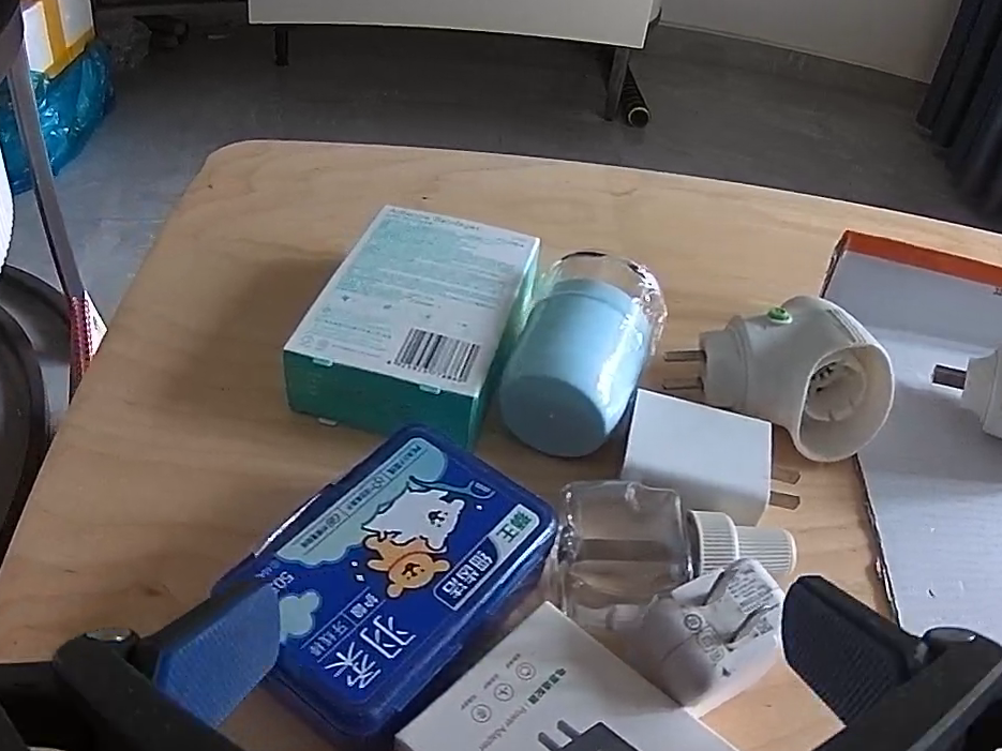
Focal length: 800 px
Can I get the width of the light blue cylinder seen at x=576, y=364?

Approximately 42 mm.

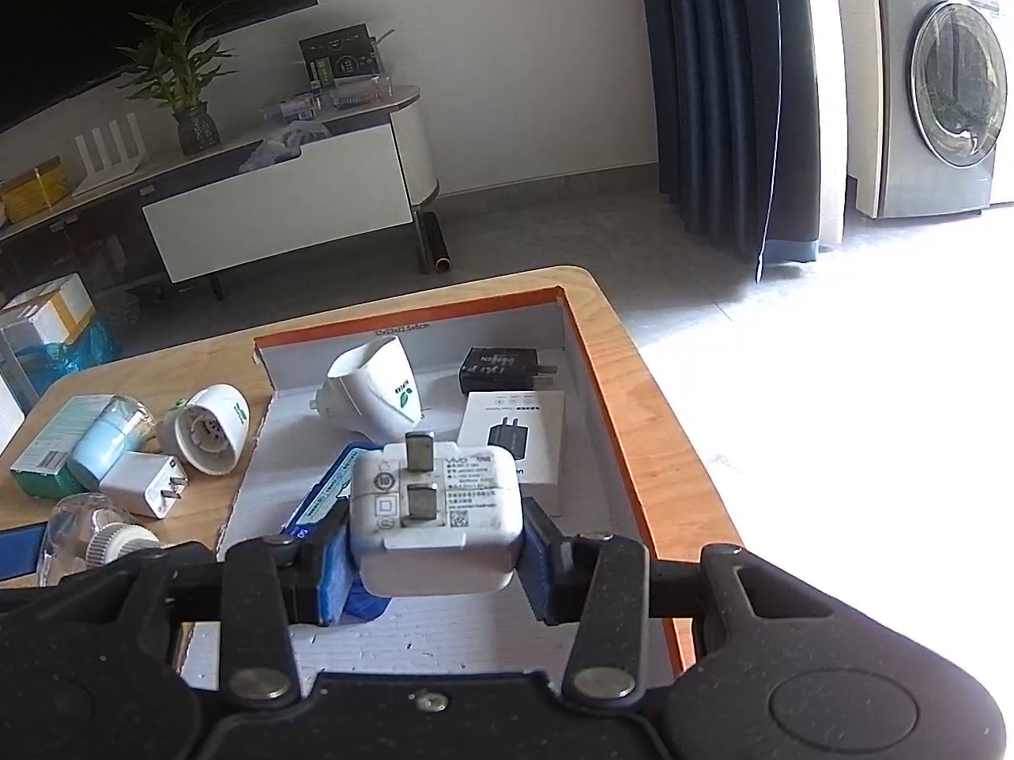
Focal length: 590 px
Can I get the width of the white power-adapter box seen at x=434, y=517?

Approximately 34 mm.

